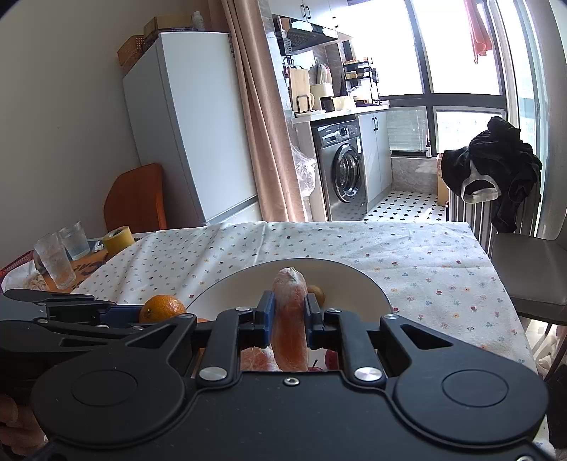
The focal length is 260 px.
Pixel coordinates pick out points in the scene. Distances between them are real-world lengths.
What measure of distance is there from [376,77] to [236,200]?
6.803 ft

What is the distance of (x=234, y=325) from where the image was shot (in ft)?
0.276

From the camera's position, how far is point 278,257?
408 millimetres

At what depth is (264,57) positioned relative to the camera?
1101mm

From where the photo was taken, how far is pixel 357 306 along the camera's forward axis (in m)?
0.248

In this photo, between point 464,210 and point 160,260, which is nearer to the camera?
point 160,260

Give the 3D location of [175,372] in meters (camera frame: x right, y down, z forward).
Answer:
(-0.028, 0.034, 0.054)

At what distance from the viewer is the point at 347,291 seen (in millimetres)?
265

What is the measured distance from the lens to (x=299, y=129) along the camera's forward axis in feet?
5.131

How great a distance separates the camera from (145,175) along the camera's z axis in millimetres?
1121

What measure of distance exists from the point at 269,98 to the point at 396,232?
106.1 cm

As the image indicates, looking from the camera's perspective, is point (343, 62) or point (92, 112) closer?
point (92, 112)

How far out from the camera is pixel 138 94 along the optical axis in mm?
1015

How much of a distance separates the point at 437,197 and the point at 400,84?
122.6 centimetres

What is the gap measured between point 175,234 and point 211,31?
113.6 cm

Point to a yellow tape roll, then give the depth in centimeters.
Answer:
[118, 239], 54.1 centimeters

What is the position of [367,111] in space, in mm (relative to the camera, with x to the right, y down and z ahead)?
(662, -1073, 2062)

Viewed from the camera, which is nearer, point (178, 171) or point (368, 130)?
point (178, 171)

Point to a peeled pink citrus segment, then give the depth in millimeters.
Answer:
(289, 319), 121 millimeters
